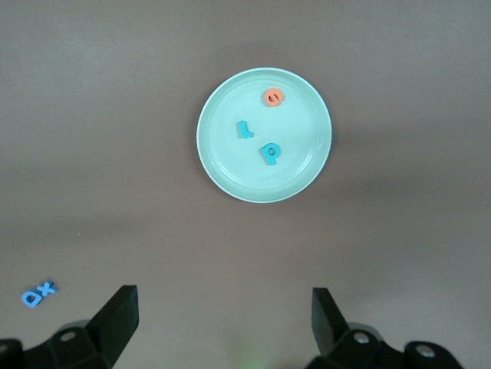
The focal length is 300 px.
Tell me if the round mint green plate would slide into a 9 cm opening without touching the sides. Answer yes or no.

No

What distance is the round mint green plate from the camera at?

The depth of the round mint green plate is 44.1 cm.

